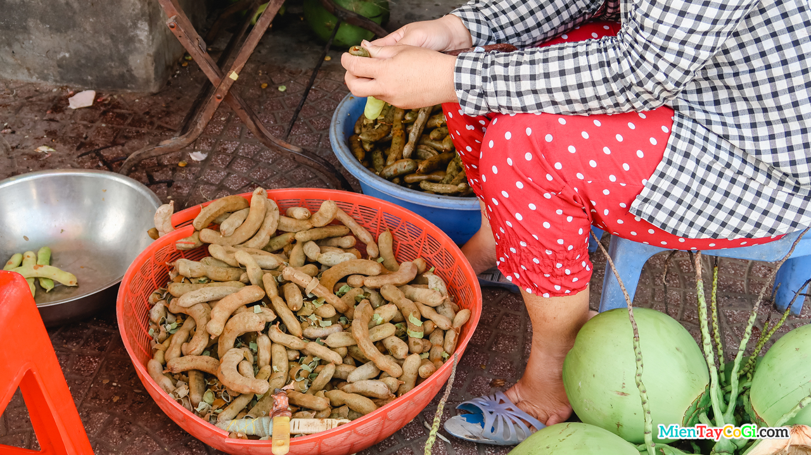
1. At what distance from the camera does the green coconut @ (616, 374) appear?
Around 88.6 centimetres.
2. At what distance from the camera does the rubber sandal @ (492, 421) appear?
Around 106.5 centimetres.
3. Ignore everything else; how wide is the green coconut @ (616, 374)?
16.5 centimetres, roughly.
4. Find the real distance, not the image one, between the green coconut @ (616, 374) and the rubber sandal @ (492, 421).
Approximately 23.6 centimetres.
